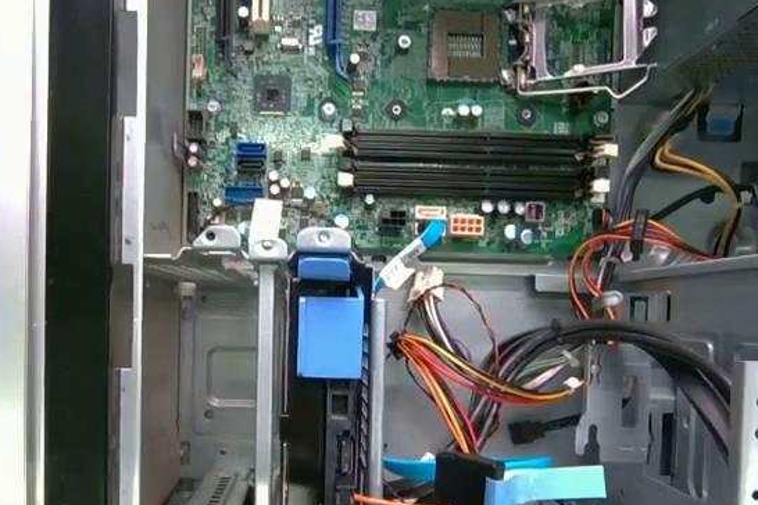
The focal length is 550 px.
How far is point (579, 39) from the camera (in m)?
0.317
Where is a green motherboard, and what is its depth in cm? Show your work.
Location: (306, 67)
Opposite edges: (189, 121), (611, 121)
Size in the image = 611 - 189 = 422 px
Actual size ≈ 24.4 cm
Depth = focal length · actual size / size in the image = 550 · 24.4 / 422 = 31.8 cm
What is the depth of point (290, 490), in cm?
18.4
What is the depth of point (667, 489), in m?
0.262
